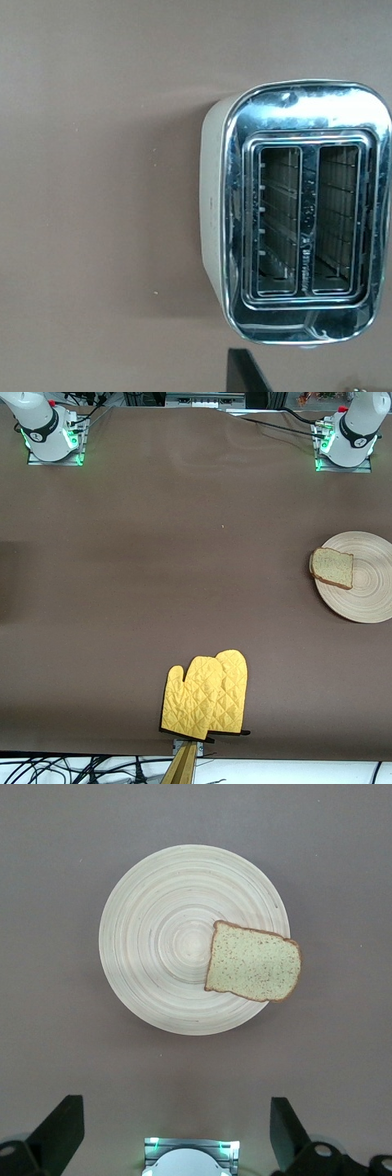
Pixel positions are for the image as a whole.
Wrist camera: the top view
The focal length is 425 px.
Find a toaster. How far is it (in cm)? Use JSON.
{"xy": [306, 212], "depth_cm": 39.3}
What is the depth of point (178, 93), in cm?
54.6
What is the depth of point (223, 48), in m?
0.535
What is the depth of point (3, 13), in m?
0.533
